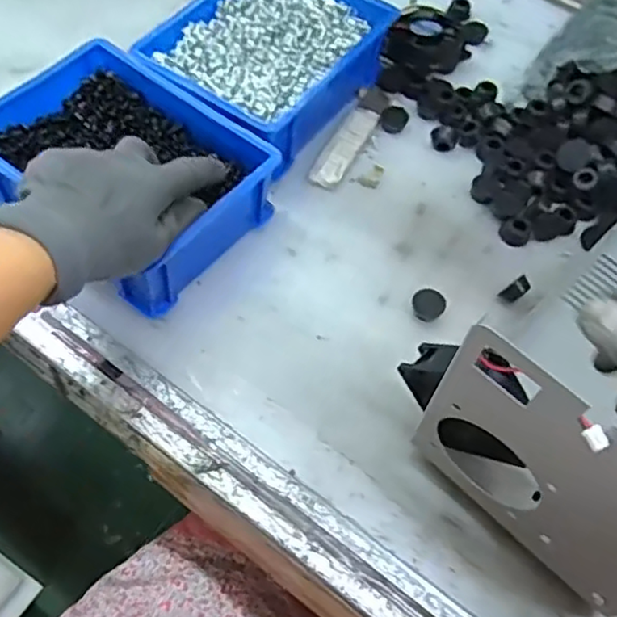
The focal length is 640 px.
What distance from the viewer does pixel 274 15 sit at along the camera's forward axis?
1.938 ft

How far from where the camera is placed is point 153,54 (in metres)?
0.544

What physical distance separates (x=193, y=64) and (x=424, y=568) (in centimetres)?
42.8

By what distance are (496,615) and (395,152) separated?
0.379m

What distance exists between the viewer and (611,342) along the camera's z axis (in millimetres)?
281

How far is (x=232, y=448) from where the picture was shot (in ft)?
1.365

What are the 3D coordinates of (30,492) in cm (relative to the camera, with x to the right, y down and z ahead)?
(-50.8, 33.6, 114.4)

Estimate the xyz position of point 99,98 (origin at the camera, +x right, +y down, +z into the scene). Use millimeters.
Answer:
(-167, -167, 527)

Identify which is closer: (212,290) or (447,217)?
(212,290)

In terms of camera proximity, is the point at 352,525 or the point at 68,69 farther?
the point at 68,69

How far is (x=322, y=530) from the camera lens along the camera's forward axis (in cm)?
39.3

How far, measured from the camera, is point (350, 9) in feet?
1.970

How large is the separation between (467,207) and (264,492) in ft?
0.968

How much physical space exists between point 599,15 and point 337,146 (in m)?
0.266

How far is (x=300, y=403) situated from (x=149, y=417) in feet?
0.339

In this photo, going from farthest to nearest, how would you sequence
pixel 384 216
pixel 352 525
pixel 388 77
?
pixel 388 77
pixel 384 216
pixel 352 525

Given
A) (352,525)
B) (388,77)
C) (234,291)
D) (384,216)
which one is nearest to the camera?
(352,525)

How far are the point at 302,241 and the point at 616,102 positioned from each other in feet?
0.955

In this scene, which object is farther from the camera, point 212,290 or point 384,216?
point 384,216

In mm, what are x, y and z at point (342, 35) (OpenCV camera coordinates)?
(29, -238, 582)

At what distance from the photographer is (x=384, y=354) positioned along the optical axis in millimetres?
466

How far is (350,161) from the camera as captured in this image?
22.11 inches

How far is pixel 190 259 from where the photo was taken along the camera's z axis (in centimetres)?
46.4
